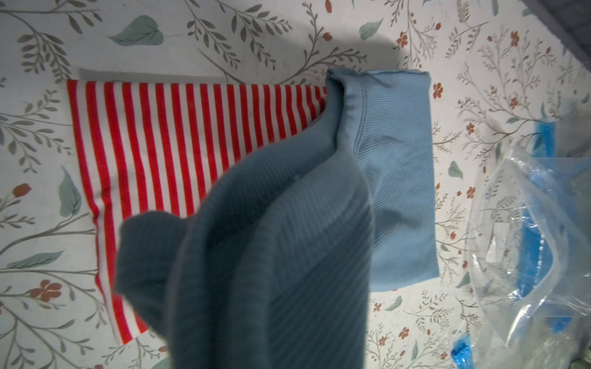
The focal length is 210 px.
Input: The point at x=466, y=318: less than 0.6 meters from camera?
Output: Yes
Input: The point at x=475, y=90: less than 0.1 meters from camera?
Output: No
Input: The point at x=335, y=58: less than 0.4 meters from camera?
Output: Yes
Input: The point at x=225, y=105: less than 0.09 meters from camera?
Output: No
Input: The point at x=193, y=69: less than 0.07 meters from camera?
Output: No
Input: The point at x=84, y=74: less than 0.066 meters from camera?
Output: No
